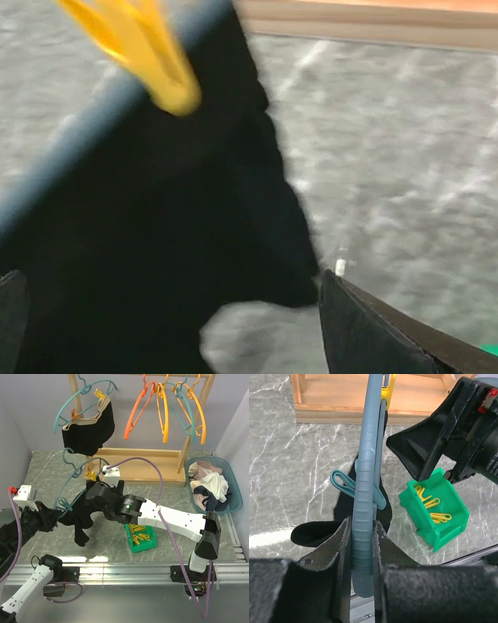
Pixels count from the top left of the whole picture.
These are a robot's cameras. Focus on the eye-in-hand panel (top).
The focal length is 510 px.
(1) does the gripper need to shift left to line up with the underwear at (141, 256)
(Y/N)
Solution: Y
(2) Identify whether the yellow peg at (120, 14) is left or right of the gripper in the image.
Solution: left
